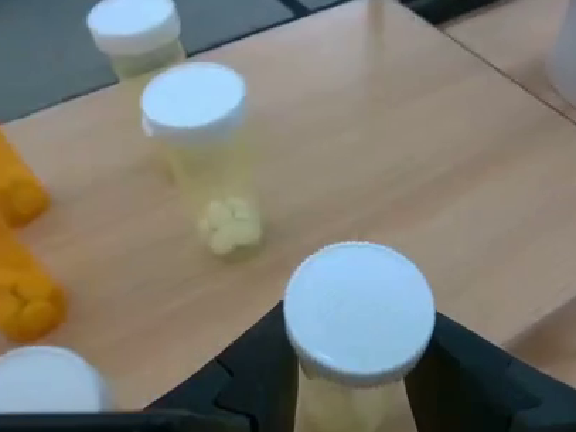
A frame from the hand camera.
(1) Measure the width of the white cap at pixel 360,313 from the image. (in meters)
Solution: 0.027 m
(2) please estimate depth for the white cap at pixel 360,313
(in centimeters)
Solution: 8.4 cm
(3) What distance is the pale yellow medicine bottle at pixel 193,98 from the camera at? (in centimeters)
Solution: 11.3 cm
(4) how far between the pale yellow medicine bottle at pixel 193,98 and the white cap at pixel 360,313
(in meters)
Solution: 0.068 m
